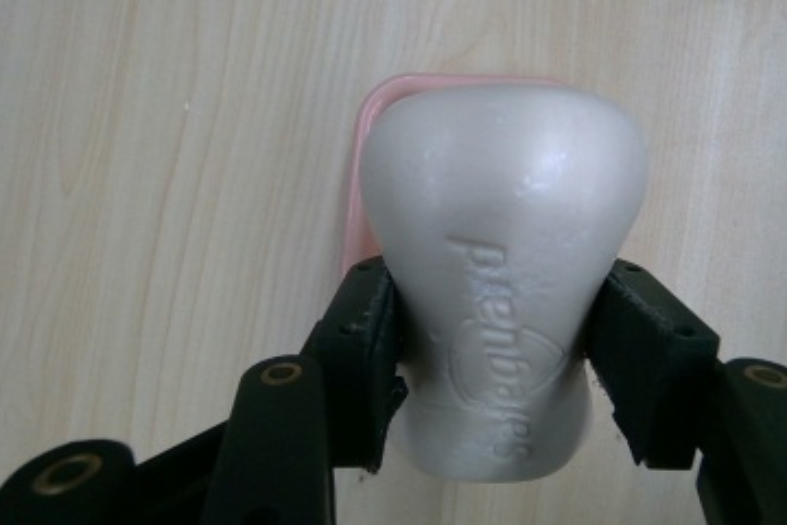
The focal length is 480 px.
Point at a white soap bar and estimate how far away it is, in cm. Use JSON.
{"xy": [501, 169], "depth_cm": 7.5}
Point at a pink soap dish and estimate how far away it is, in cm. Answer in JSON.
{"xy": [398, 86], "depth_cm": 17.2}
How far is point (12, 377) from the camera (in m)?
0.217
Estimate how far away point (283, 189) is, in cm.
20.6
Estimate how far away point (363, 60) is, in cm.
20.6
